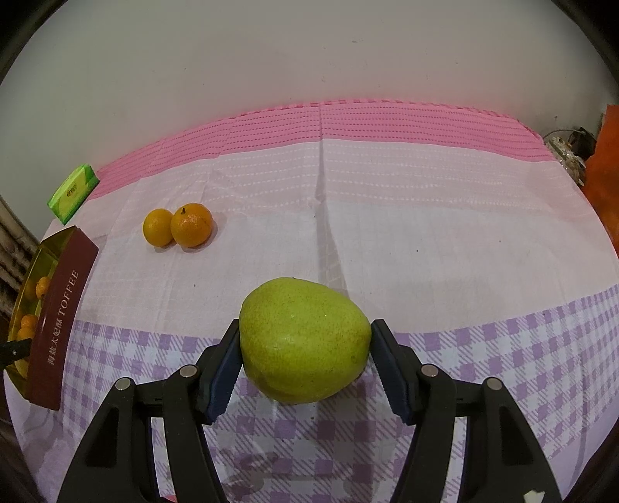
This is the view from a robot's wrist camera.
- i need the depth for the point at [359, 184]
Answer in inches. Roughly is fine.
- 9 inches.
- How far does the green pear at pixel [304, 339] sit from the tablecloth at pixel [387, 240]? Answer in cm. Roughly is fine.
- 12 centimetres.
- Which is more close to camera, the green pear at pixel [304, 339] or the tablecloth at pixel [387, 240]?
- The green pear.
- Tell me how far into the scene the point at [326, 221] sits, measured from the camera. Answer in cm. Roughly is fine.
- 19 centimetres.
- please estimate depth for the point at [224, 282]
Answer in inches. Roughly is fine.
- 7 inches.
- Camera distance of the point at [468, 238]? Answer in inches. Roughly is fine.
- 7 inches.
